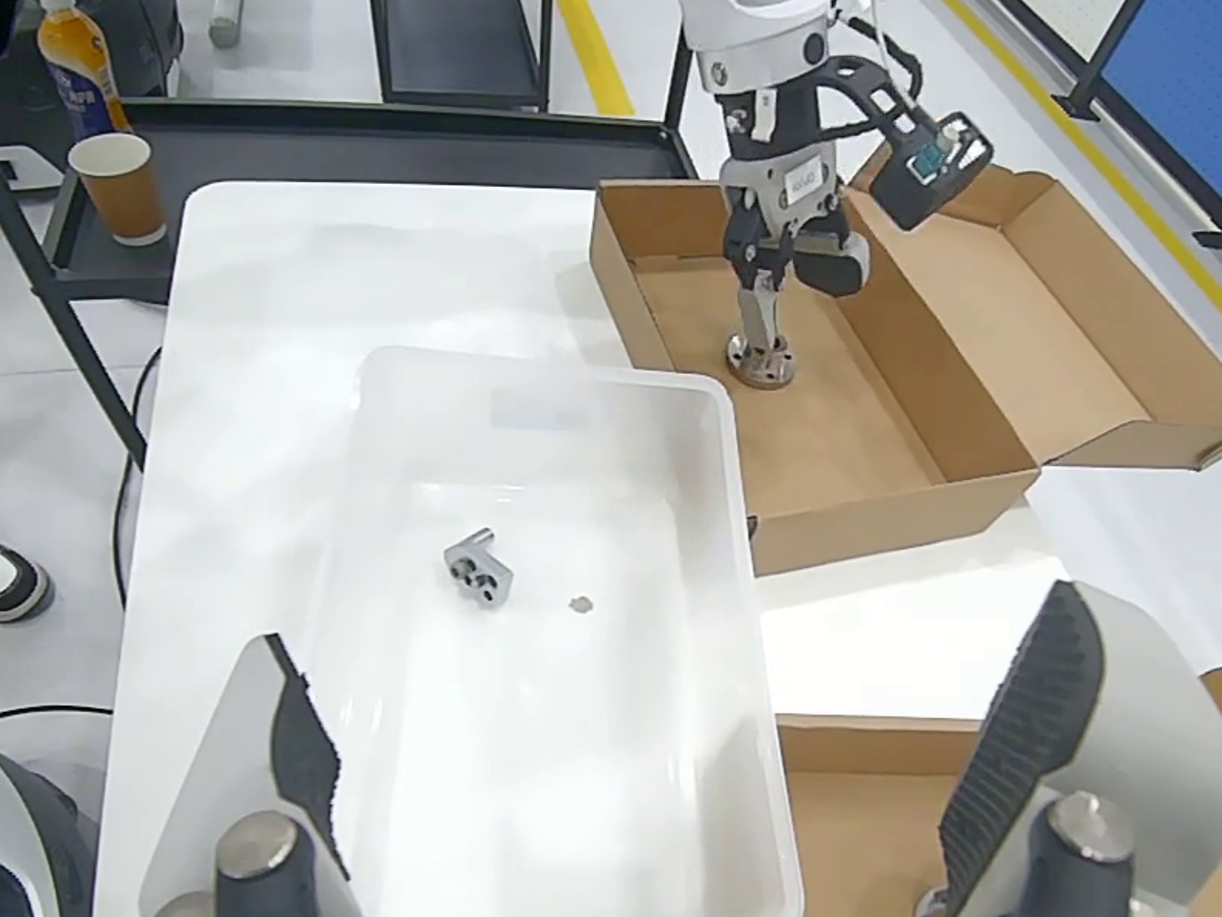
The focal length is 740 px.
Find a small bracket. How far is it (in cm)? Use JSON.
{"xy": [479, 565], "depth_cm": 42.1}
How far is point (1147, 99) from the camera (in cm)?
210.4
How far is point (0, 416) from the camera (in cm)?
116.0
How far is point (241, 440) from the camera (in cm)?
43.4
